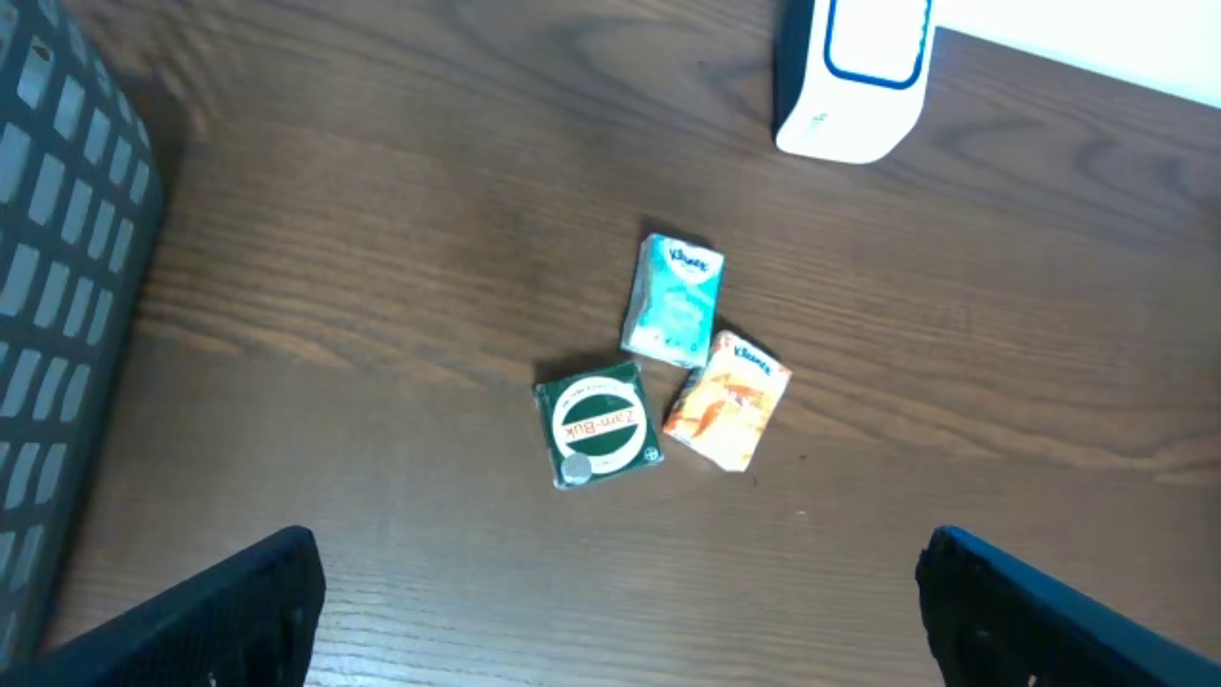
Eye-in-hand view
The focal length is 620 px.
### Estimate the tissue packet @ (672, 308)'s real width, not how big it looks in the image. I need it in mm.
53 mm

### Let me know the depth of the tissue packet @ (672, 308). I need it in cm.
37.5 cm

